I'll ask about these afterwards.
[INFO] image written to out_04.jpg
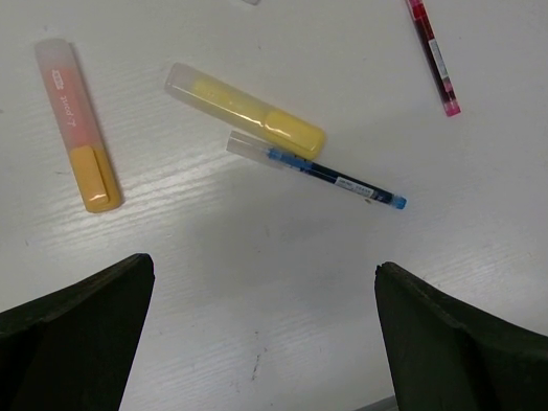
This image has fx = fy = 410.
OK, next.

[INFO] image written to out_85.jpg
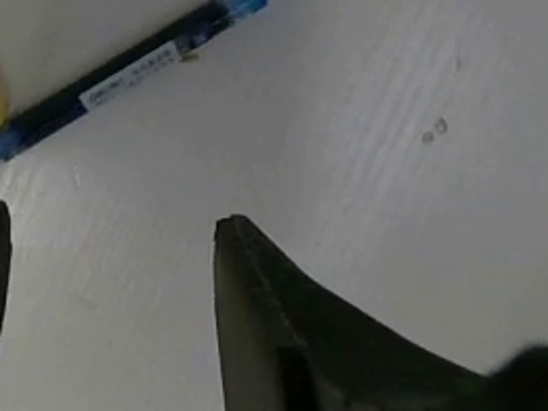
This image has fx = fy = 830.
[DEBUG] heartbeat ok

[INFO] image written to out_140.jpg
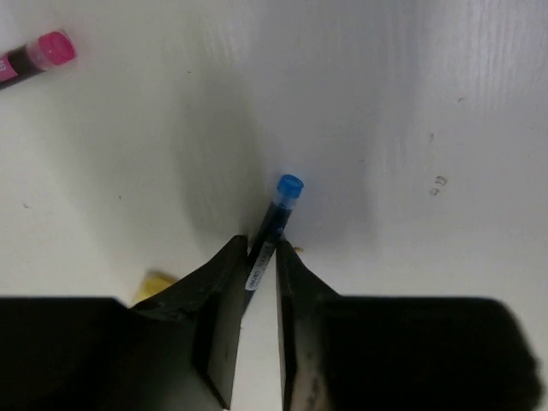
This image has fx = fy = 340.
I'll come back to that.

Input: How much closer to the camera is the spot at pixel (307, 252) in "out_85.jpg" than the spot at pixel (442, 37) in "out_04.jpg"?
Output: 5.9cm.
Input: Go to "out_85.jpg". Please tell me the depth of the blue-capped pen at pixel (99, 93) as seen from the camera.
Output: Approx. 22.0cm.
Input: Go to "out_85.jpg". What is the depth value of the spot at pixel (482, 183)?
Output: Approx. 26.0cm.
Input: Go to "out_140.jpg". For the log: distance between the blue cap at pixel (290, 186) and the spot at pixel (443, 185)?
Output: Approx. 5.9cm.
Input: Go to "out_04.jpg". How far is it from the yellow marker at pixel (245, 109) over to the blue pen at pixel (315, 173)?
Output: Approx. 6.7cm.
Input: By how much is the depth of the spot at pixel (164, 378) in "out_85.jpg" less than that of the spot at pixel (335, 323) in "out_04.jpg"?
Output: 5.7cm.
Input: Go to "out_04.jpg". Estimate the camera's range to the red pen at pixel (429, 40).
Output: Approx. 30.8cm.
